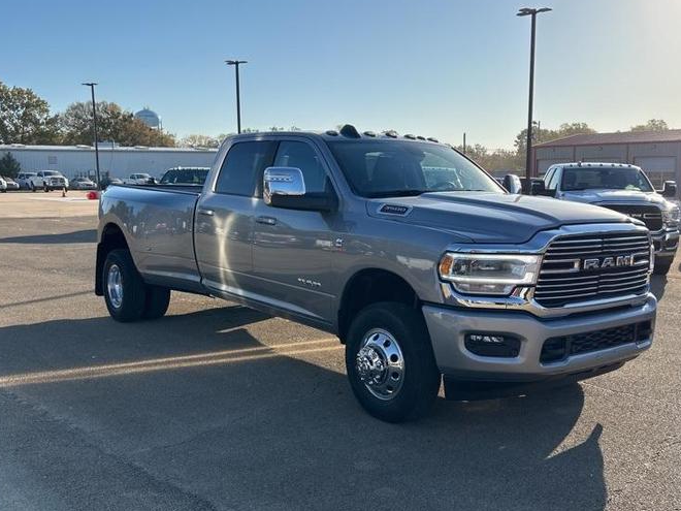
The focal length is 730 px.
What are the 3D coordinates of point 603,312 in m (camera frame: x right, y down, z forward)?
(1.75, 0.38, 4.77)

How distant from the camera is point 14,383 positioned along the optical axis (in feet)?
20.2

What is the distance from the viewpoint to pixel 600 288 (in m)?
4.72

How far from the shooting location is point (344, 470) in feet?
14.0

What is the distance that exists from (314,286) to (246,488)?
1.99 m

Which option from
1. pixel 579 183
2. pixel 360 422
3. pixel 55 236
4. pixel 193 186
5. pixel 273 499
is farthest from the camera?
pixel 55 236

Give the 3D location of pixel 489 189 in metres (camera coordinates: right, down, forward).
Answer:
(1.29, -0.57, 6.25)

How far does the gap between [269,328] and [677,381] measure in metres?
4.24

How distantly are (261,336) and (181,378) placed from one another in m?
1.68

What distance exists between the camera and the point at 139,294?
8.43 metres

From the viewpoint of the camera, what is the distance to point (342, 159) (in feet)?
19.0

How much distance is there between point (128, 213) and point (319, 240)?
3.49m

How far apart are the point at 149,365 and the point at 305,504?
3208 mm

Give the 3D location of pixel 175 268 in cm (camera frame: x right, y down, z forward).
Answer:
(-169, 14, 765)

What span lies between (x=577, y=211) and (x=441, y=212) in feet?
3.13

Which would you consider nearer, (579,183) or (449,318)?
(449,318)

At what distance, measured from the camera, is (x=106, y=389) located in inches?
234

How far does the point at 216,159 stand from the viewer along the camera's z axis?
23.9ft

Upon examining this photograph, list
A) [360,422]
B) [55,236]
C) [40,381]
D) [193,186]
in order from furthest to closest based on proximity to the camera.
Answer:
[55,236] → [193,186] → [40,381] → [360,422]

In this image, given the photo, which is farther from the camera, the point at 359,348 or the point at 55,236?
the point at 55,236

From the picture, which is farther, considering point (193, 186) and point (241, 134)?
point (193, 186)

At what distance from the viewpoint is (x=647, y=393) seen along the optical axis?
5599mm

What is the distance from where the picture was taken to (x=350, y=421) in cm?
510
